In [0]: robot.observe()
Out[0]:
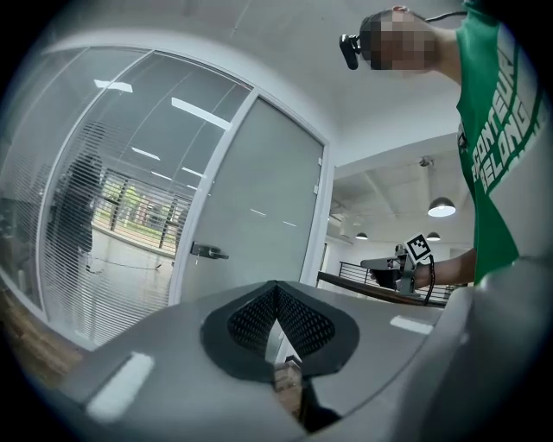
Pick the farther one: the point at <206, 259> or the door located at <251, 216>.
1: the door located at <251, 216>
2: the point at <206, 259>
1
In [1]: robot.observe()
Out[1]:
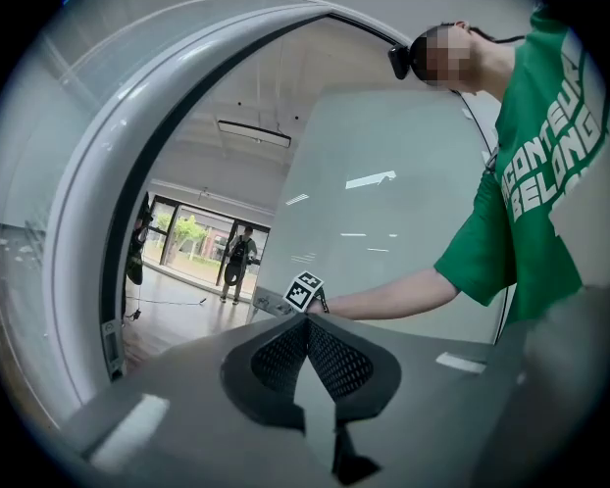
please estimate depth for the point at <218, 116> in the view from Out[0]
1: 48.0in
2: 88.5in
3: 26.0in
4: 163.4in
3
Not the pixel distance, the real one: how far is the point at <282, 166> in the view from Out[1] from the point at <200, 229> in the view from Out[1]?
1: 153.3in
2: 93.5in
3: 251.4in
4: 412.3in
2
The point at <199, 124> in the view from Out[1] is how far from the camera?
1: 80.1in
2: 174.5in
1
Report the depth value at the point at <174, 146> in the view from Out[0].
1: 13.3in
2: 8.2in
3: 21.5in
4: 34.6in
3
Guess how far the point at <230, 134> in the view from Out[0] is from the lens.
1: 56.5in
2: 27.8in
2
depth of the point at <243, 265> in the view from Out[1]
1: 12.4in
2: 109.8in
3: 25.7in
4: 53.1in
2
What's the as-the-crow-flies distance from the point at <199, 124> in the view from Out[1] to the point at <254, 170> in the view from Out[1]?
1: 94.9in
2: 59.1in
2
